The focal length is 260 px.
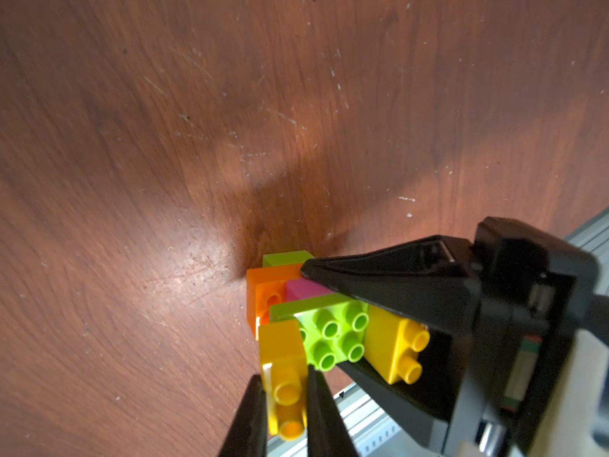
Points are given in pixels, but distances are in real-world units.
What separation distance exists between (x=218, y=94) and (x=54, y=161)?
78 millimetres

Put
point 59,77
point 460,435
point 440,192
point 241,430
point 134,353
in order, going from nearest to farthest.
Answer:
point 241,430
point 59,77
point 460,435
point 134,353
point 440,192

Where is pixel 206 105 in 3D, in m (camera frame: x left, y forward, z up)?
(0.048, 0.124, 0.056)

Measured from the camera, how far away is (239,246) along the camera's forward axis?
16.0cm

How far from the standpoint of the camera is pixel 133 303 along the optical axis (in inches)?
5.74

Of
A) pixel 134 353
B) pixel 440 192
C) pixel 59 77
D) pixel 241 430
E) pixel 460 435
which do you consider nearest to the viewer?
pixel 241 430

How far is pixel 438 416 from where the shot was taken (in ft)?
0.410

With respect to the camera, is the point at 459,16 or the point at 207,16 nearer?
the point at 207,16

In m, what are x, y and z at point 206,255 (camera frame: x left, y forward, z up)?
(0.060, 0.153, -0.016)

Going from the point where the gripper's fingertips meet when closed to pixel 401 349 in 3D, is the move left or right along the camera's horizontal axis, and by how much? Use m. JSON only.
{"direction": "right", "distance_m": 0.053}

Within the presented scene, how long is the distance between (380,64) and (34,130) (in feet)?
0.566

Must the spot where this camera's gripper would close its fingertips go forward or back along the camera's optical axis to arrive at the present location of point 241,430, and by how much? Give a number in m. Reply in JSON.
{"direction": "back", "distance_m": 0.031}

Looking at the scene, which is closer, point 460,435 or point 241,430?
point 241,430

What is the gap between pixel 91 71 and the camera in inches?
4.03

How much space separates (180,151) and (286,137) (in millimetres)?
57

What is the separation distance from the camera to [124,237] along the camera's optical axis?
0.131m

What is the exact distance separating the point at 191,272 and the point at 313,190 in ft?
0.294

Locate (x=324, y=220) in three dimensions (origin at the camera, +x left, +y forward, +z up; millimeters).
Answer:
(-13, 179, 5)

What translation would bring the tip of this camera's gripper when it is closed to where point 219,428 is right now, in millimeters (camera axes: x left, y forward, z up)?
(71, 127, -115)

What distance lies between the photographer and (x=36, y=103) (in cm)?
9.9

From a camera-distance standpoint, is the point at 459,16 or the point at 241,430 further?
the point at 459,16

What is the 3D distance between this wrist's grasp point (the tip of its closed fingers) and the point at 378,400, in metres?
0.072

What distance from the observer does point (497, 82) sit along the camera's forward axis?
19.5cm

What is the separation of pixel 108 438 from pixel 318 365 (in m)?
0.180

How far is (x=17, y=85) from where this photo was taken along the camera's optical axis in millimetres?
95

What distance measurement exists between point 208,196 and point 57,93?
0.072m

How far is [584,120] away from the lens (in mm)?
256
